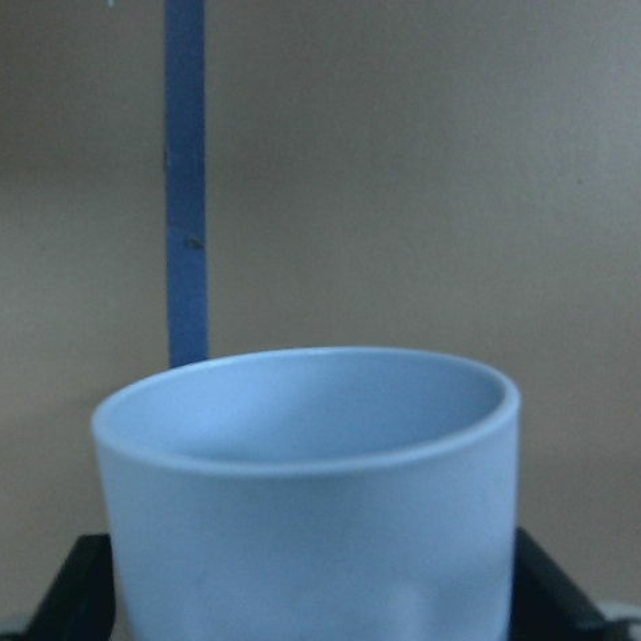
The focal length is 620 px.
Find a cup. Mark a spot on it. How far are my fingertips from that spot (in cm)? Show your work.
Where the fingertips would meet: at (297, 545), depth ~ 16.0 cm
Cup: at (321, 493), depth ~ 12.0 cm
Ahead = object depth - fingertip depth = 12.0 - 16.0 = -4.0 cm
Right of the fingertips ~ 0.1 cm
Down from the fingertips ~ -2.5 cm
Straight-line distance = sqrt(ahead**2 + right**2 + down**2) = sqrt((-4.0)**2 + 0.1**2 + (-2.5)**2) = 4.7 cm
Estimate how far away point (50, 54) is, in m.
0.152
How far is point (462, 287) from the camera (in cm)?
16.7
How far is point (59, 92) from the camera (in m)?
0.153
